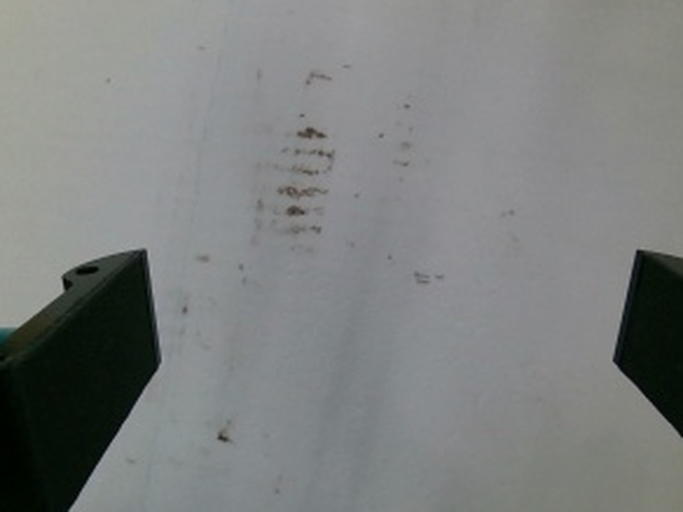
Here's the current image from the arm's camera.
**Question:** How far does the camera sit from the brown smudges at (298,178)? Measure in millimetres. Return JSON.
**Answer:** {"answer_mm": 291}

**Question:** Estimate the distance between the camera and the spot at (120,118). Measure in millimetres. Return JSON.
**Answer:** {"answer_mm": 303}

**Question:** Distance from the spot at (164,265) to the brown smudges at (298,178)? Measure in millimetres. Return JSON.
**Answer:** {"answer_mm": 93}

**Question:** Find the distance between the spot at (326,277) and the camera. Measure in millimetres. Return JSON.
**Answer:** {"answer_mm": 286}

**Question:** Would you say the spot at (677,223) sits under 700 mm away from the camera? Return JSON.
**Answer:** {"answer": true}

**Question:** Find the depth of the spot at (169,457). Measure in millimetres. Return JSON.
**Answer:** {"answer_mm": 290}

